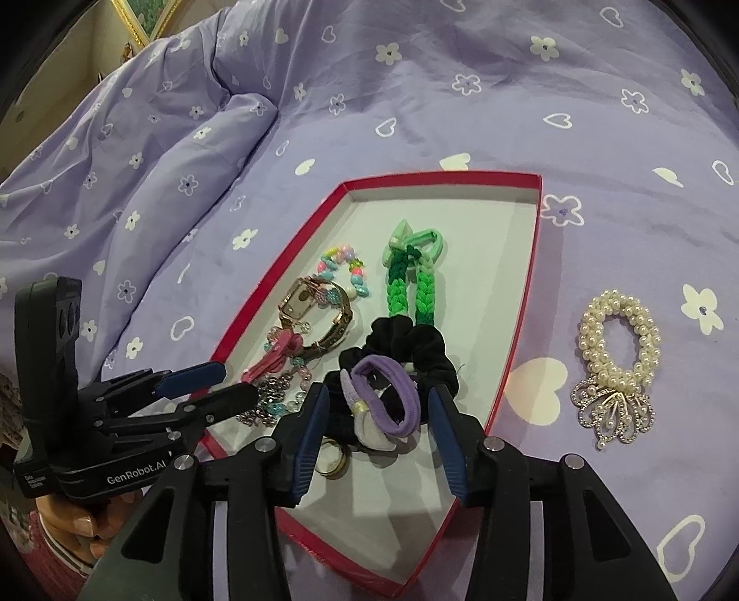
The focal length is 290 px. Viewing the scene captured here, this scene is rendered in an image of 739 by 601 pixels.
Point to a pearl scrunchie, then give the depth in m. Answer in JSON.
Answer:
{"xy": [617, 361], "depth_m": 0.111}

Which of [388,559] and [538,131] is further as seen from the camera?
[538,131]

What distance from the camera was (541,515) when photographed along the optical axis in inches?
3.54

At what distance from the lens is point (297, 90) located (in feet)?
1.457

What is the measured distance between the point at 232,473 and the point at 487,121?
1.281 feet

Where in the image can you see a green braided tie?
(425, 294)

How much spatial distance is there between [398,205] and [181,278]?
356mm

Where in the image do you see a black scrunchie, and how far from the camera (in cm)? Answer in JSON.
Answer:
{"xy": [407, 342], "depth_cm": 14.5}

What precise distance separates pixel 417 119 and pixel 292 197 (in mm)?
204

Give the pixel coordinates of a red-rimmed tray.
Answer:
(522, 324)

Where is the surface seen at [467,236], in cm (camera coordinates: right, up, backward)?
(7.2, 6.4, -21.0)

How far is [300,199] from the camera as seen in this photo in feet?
1.140

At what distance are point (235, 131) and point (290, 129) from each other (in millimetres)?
134

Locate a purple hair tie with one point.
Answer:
[388,398]

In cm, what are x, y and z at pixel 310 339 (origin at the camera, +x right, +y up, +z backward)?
(-4.9, -1.7, -21.0)

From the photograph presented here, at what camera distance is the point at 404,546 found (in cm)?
10.6

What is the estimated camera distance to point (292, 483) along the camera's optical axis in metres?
0.066

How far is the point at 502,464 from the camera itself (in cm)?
6.6

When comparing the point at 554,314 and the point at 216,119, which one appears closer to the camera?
the point at 554,314

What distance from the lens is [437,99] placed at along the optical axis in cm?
30.3

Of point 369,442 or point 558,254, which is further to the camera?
point 558,254

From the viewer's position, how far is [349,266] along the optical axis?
24.0cm
